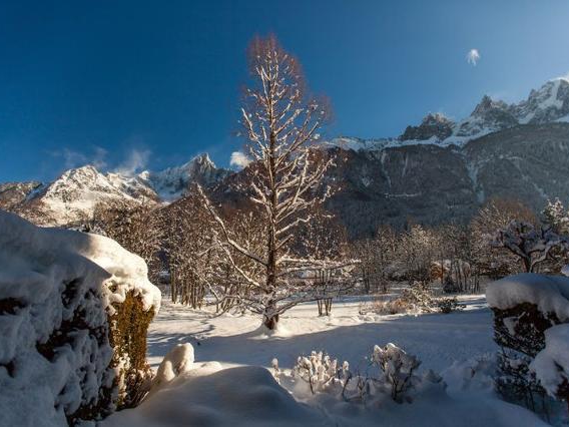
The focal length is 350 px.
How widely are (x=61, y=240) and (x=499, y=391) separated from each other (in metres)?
6.11

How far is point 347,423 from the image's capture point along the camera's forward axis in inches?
155

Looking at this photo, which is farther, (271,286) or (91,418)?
(271,286)

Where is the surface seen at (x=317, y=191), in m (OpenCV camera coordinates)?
(1.07, -0.71, 11.58)

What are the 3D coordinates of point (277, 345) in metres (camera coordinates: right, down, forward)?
(-0.16, 3.17, 8.45)

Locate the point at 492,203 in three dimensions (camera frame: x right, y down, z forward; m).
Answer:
(21.00, -0.96, 35.90)

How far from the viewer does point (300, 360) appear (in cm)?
549

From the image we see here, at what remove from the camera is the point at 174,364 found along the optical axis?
14.5ft

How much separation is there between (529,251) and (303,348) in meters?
9.26

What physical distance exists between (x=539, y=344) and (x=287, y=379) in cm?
346

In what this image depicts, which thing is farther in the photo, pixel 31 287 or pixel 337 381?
pixel 337 381

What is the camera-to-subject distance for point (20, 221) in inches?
89.2

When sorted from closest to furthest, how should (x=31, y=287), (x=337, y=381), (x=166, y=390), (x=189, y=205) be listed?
(x=31, y=287) < (x=166, y=390) < (x=337, y=381) < (x=189, y=205)

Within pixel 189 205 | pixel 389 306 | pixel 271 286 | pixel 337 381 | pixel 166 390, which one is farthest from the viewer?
pixel 189 205

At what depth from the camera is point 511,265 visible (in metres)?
26.0

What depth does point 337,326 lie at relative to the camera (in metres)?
10.4

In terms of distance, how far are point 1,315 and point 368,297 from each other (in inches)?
1295

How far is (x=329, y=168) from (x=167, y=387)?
8115 millimetres

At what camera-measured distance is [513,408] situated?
4539 millimetres

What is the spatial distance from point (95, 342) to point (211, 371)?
5.51 ft

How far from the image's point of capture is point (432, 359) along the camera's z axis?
737 cm

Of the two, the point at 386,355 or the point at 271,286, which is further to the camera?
the point at 271,286

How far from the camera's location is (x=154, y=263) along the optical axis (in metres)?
30.5
